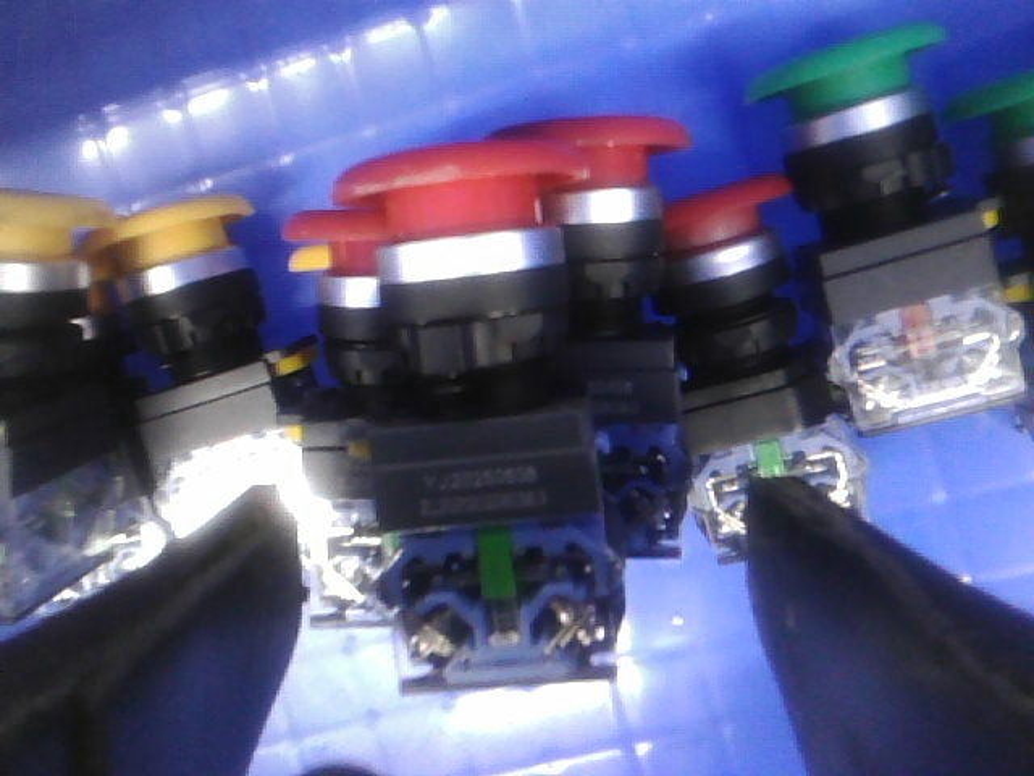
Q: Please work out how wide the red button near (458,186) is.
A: About 0.5 inches
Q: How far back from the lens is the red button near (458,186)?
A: About 4.1 inches
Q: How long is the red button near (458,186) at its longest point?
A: About 1.4 inches
